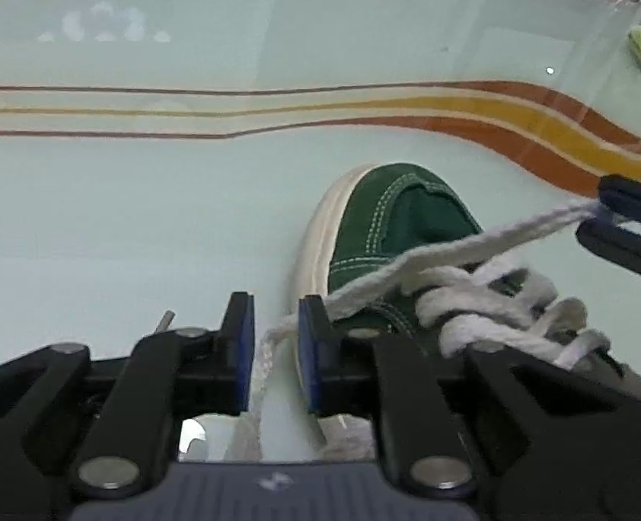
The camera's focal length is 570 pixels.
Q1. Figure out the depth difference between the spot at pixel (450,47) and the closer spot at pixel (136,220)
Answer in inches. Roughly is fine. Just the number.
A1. 7

